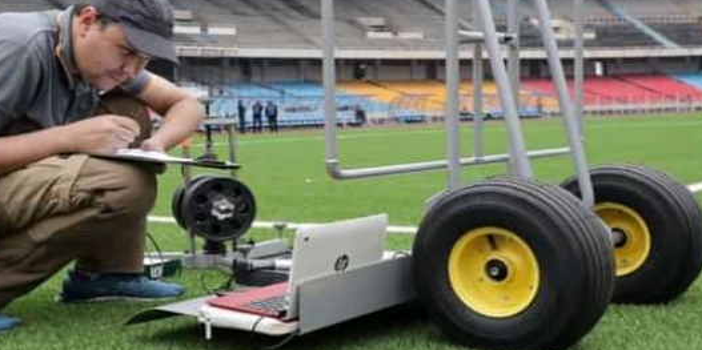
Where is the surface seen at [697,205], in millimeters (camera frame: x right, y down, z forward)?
(1153, 102, 3019)

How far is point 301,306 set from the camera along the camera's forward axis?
7.55 feet

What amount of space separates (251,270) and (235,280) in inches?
5.0

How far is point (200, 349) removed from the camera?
2.49 m

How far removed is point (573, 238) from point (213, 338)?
3.57ft

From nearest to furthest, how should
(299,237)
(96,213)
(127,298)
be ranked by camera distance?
(299,237) < (96,213) < (127,298)

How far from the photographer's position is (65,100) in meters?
2.86

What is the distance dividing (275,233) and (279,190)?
2.99 metres

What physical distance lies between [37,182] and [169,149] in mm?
654

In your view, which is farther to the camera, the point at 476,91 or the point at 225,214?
the point at 225,214

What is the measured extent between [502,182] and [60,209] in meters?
1.34

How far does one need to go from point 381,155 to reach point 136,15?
1183 centimetres

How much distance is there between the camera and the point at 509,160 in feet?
10.1

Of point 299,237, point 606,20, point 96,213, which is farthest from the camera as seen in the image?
point 606,20

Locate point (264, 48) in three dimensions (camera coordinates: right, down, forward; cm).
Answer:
(-401, -586, 4071)

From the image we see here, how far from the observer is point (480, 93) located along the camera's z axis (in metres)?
3.12

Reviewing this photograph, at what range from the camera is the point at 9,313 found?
3091mm

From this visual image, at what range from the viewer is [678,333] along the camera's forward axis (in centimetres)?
260

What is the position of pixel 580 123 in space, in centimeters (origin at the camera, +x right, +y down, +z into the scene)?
(82, -19, 321)

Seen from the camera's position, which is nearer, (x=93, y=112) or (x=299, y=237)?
(x=299, y=237)

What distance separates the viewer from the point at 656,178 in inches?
119

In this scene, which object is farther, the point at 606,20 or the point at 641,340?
the point at 606,20

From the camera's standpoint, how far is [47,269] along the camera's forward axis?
280 centimetres
